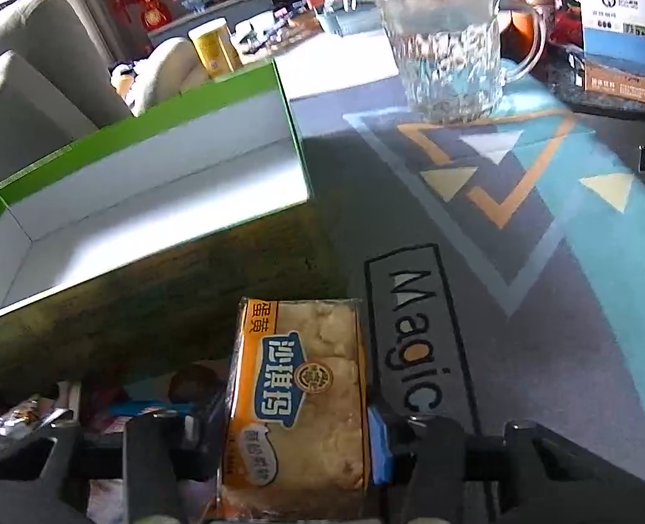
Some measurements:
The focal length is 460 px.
Which is further into the scene, the surface at (613, 322) or the surface at (489, 164)?
the surface at (489, 164)

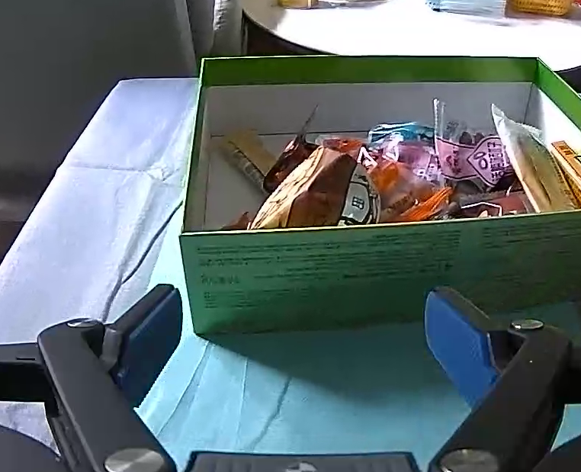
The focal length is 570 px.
Which is further into the scene, the surface at (210, 72) or the surface at (398, 335)?
the surface at (210, 72)

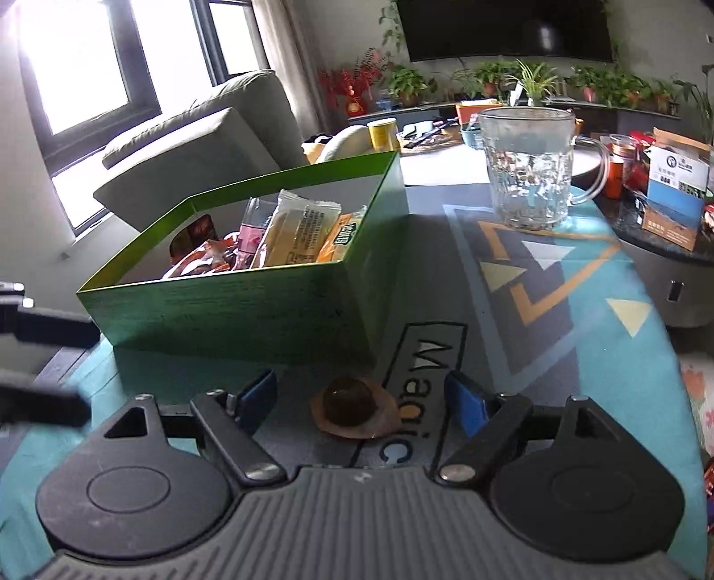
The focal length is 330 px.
Which is further into the scene, the surface at (496, 55) or the surface at (325, 115)?
the surface at (325, 115)

